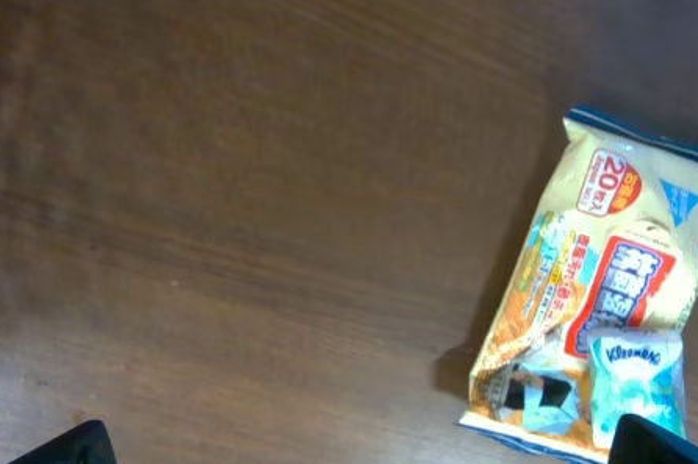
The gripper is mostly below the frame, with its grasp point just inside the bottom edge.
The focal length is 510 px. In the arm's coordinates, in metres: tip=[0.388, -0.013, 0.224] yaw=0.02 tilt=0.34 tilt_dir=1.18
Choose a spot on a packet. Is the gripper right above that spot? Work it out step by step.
Packet: pixel (644, 196)
Spot straight below the gripper: (314, 267)
Gap right in the image ≈ 0.204 m
Gap up in the image ≈ 0.047 m
Image right, in the arm's axes = (cos(yaw), sin(yaw)) = (cos(0.02), sin(0.02)) = (1.000, 0.020)
Image up, in the arm's axes = (-sin(yaw), cos(yaw)) = (-0.020, 1.000)
Move = gap right × image right + gap up × image up = 0.204 × (1.000, 0.020) + 0.047 × (-0.020, 1.000) = (0.203, 0.051) m
Goal = tip + move = (0.388, -0.013) + (0.203, 0.051) = (0.591, 0.038) m
Length of the move = √(0.203² + 0.051²) = 0.209 m
Lined up (within 0.02 m)? 0.209 ≥ 0.02, so no
